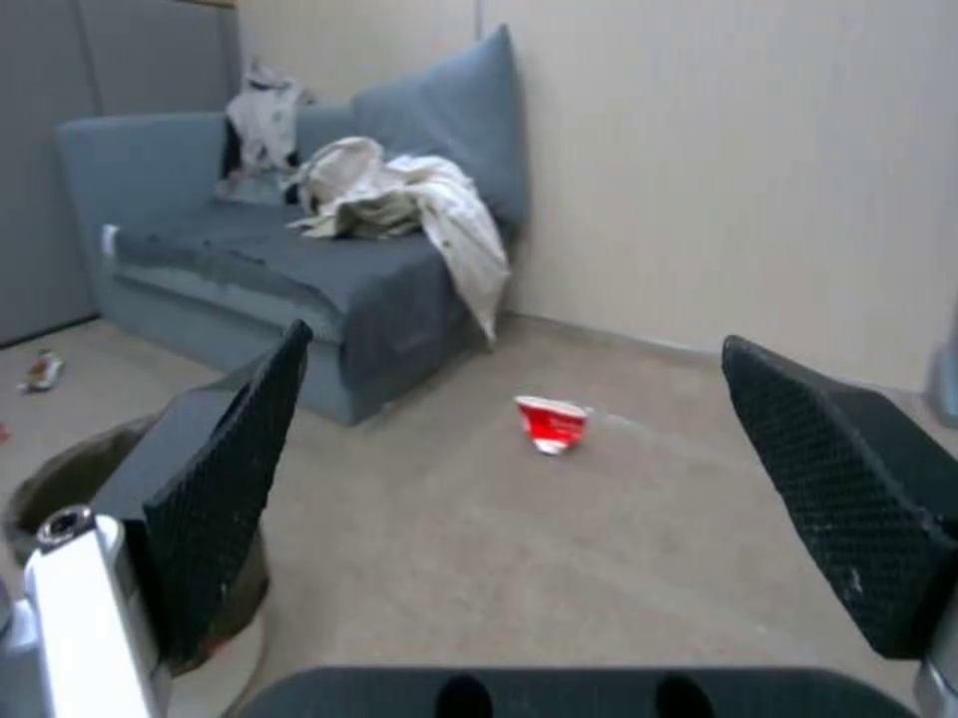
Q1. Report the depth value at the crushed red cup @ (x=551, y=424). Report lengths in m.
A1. Roughly 1.076 m.

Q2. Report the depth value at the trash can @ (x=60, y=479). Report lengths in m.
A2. Roughly 0.606 m.

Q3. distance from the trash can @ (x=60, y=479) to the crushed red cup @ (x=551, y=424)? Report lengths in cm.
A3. I get 82.8 cm.

